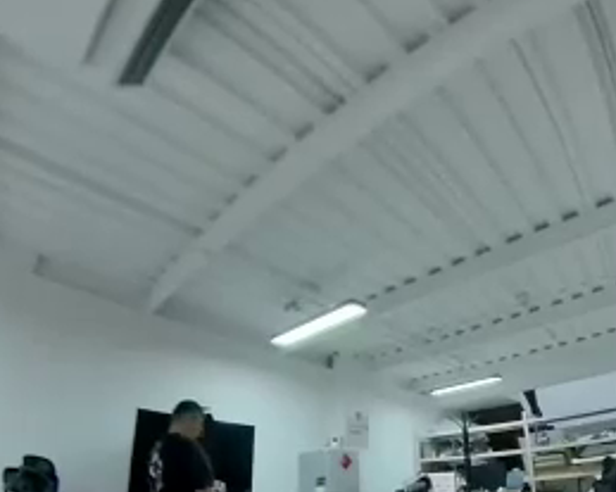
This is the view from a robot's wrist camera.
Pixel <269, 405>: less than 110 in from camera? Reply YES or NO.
NO

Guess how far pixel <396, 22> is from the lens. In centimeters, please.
about 152 cm

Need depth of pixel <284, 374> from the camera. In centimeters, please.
about 427 cm

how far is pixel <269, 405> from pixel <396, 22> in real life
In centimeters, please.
about 386 cm

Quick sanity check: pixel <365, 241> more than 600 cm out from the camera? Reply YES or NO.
NO

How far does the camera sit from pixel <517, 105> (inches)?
about 68 in

